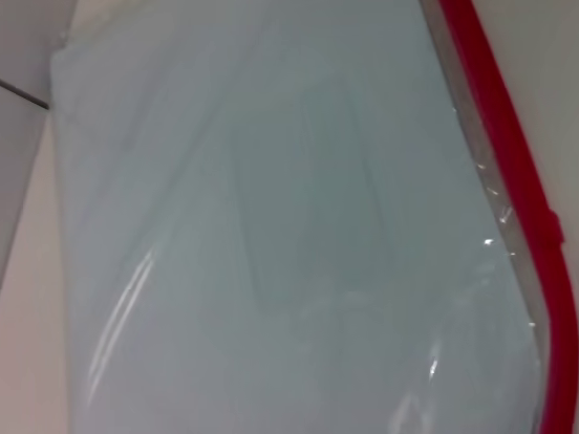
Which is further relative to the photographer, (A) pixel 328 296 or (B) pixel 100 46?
(B) pixel 100 46

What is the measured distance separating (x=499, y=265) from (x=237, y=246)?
11.1cm

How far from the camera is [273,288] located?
263 millimetres

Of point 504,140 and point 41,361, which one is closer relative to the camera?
point 504,140

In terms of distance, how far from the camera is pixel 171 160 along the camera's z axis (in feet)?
1.031

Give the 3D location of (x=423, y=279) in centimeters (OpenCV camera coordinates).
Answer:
(4.8, 2.2, 23.1)

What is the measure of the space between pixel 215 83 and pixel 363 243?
120 millimetres

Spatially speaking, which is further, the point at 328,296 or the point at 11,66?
the point at 11,66

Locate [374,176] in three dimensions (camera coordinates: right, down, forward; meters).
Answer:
(0.034, -0.016, 0.252)

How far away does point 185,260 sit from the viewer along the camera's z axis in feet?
0.958

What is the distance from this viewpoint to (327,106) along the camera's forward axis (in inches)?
10.77

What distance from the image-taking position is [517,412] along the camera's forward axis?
0.204 m

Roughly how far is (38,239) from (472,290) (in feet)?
0.787

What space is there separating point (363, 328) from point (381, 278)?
2.0 cm

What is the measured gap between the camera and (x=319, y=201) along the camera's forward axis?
0.263 m

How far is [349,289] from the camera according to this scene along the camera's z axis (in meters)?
0.245

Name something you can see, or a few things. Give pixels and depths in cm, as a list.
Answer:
- bag (264,215): 27.5 cm
- zipper (505,132): 23.1 cm

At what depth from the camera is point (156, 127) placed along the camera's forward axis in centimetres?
32.7
